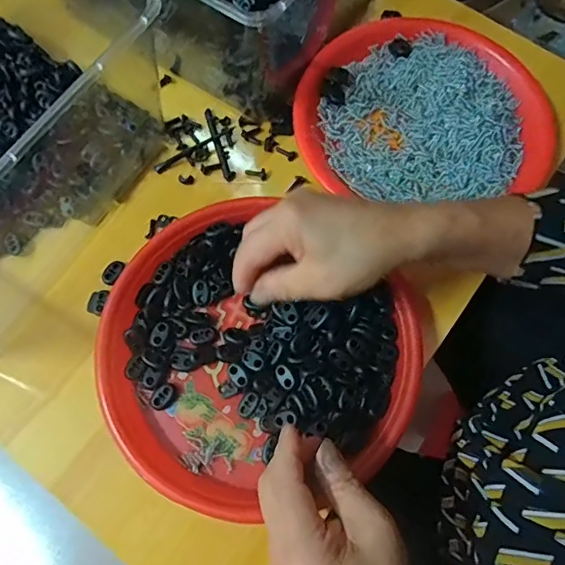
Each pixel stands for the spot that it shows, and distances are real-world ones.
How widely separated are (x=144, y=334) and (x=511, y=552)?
0.284 meters

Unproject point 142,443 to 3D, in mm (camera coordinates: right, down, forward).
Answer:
(-98, 114, 351)

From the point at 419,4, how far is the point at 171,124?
300mm

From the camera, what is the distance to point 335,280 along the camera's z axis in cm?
28.7

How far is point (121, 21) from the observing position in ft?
1.579

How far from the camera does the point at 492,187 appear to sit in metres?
0.422

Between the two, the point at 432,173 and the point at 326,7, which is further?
the point at 326,7

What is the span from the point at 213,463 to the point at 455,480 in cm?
18.7

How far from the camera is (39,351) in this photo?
1.297 feet

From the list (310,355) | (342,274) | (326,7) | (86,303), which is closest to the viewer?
(342,274)

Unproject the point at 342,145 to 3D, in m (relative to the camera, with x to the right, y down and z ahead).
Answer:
(0.056, -0.126, 0.447)

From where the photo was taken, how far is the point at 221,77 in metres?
0.457

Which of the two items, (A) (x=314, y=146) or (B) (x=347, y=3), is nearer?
(A) (x=314, y=146)

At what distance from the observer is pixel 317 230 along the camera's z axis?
10.98 inches

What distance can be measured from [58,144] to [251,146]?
167mm

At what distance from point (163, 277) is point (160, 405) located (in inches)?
3.93

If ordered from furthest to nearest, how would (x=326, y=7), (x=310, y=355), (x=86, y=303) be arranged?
1. (x=326, y=7)
2. (x=86, y=303)
3. (x=310, y=355)

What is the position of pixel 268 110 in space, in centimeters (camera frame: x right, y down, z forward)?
(-1.3, -16.0, 45.2)

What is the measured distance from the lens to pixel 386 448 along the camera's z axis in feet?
1.152

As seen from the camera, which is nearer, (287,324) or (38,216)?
(287,324)

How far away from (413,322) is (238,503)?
183 mm

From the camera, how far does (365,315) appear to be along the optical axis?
375 mm

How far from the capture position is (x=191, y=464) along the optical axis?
36.4 centimetres
